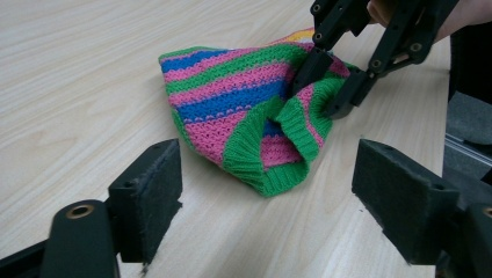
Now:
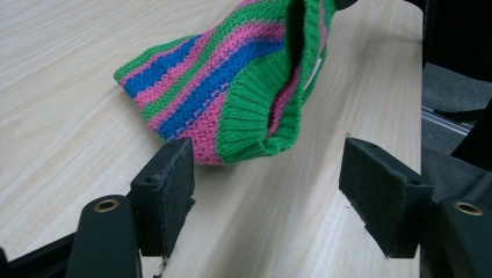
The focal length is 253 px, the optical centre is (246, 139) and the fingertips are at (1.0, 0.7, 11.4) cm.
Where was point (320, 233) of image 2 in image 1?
[334, 234]
